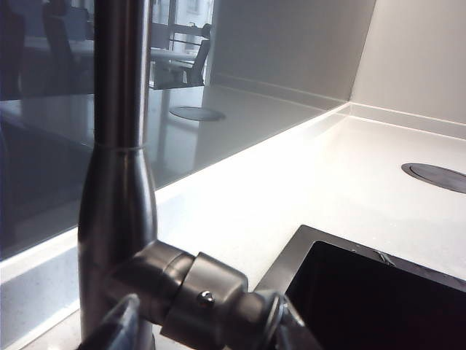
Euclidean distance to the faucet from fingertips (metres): 0.06
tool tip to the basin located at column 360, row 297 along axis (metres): 0.19
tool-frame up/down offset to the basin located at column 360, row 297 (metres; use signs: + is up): -0.21
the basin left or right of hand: right
